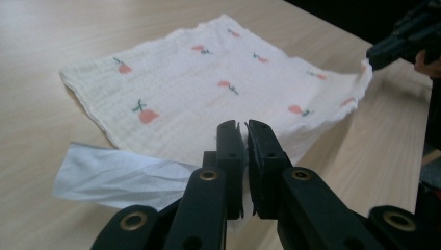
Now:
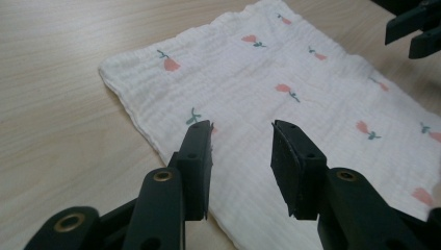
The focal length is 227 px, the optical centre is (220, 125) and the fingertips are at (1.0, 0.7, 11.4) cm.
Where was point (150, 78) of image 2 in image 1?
[104, 78]
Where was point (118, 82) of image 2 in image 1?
[75, 82]
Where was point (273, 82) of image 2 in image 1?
[215, 80]
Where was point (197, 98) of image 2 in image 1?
[145, 93]
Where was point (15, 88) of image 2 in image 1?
out of view
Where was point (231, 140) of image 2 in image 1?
[171, 122]
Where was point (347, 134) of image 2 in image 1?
[279, 116]
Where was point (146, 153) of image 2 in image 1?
[95, 133]
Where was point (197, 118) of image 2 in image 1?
[142, 107]
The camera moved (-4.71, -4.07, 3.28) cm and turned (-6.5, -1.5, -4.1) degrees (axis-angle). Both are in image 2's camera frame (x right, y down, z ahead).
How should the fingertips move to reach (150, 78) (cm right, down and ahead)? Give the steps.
In image 1: (104, 78)
Lens distortion: small
With the camera's turn undone = (104, 78) rotated by (6.5, 1.5, 4.1) degrees = (112, 43)
Parallax in x = 112 - 150 = -38 px
Pixels from centre = 112 - 220 = -108 px
Depth = (focal length * move right - pixels from centre * move ahead) / parallax = (227 * (-4.71) - (-108) * 3.28) / (-38) = (-1069.17 - (-354.24)) / (-38) = -714.93 / (-38) = 18.8 cm
Right of the camera = (x - centre x) * depth / focal length = (150 - 220) * 18.8 / 227 = -5.8 cm
Down from the camera = (y - centre y) * depth / focal length = (78 - 125) * 18.8 / 227 = -3.9 cm
From the fingertips = (right, down, depth) - fingertips = (-5.8, -3.9, 18.8) - (1.0, 0.7, 11.4) = (-6.8, -4.6, 7.4) cm
Between the fingers? no
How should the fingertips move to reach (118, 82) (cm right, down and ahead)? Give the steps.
In image 1: (75, 82)
Lens distortion: small
With the camera's turn undone = (75, 82) rotated by (6.5, 1.5, 4.1) degrees = (83, 45)
Parallax in y = 45 - 82 = -37 px
Pixels from centre = 45 - 125 = -80 px
Depth = (focal length * move down - pixels from centre * move ahead) / parallax = (227 * (-4.07) - (-80) * 3.28) / (-37) = (-923.89 - (-262.4)) / (-37) = -661.49 / (-37) = 17.9 cm
Right of the camera ≈ -8.2 cm
Down from the camera ≈ -3.4 cm
From the fingertips = (right, down, depth) - fingertips = (-8.2, -3.4, 17.9) - (1.0, 0.7, 11.4) = (-9.2, -4.1, 6.5) cm
Between the fingers? no
